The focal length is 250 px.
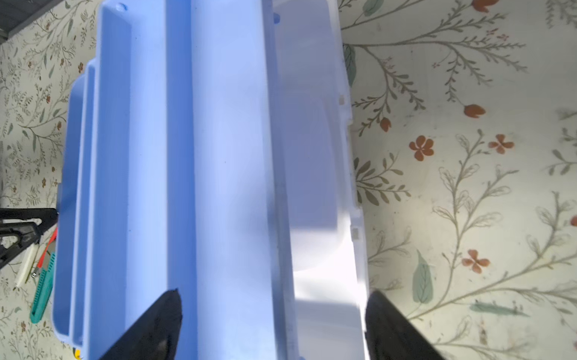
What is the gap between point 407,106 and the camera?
0.654 feet

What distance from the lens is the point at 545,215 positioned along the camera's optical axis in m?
0.168

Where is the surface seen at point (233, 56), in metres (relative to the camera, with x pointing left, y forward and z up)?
(0.031, 0.134, 0.065)

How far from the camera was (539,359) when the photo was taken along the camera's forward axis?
0.170m

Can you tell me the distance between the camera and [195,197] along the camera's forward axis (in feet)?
0.449

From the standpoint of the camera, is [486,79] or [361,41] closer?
[486,79]

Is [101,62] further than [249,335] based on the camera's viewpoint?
Yes

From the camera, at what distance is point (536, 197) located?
170 millimetres

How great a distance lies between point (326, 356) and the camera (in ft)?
0.735

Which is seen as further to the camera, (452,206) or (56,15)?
(56,15)

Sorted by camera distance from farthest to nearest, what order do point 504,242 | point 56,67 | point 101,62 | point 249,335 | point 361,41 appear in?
point 56,67
point 361,41
point 504,242
point 101,62
point 249,335

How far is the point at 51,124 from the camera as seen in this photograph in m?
0.439

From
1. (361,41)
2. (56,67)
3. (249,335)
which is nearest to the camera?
(249,335)

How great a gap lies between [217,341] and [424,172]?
17.1cm

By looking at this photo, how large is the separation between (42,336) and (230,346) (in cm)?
52.1

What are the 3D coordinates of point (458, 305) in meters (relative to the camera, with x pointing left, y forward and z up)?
(-0.115, 0.187, -0.079)

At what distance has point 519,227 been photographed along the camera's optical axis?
0.173 metres

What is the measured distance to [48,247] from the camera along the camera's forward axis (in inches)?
15.69

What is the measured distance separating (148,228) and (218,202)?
0.160 feet

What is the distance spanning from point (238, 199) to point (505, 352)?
0.193 metres

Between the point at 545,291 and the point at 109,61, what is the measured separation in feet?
1.007

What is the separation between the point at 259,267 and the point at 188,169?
6.1 centimetres

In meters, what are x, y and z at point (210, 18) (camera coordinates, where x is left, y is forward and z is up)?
(0.046, 0.141, 0.090)
